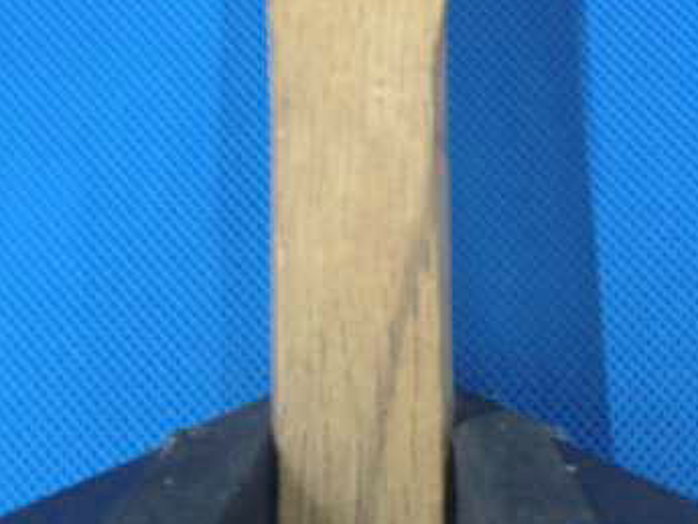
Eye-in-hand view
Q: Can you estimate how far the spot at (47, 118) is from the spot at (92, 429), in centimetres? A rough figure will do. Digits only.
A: 4
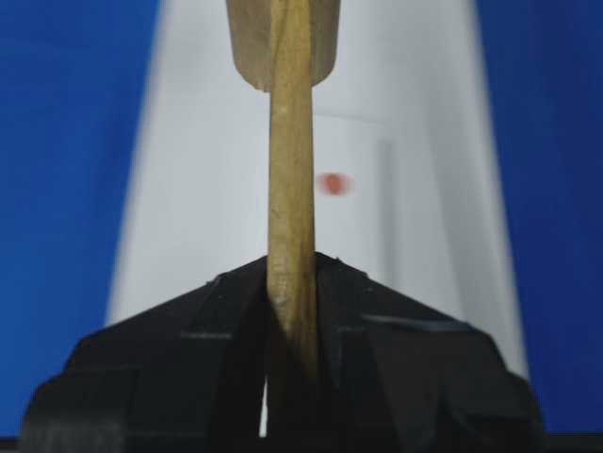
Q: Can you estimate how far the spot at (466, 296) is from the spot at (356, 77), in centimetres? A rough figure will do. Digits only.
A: 16
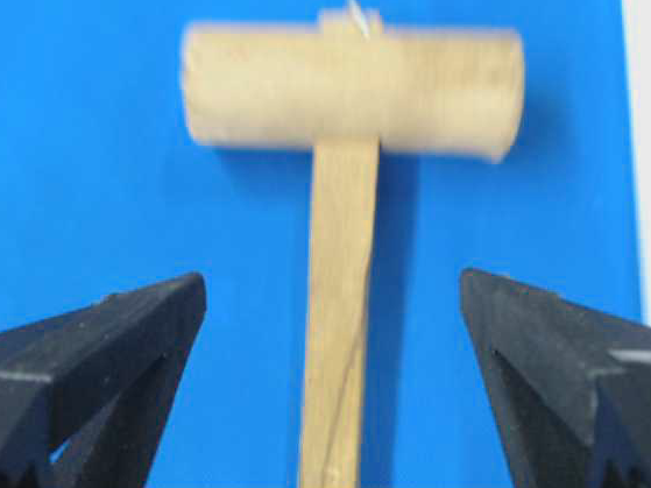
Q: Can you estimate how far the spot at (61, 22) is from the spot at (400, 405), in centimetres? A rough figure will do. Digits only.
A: 19
